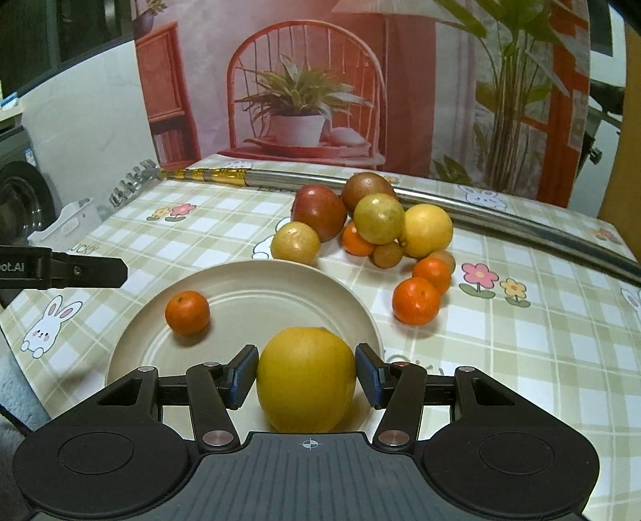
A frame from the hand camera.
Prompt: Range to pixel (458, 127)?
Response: 54.4 centimeters

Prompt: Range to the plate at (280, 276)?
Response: 25.8 centimeters

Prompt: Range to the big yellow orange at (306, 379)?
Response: 11.9 centimeters

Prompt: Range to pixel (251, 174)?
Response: 45.0 centimeters

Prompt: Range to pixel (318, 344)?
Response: 12.8 centimeters

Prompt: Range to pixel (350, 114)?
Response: 61.9 centimeters

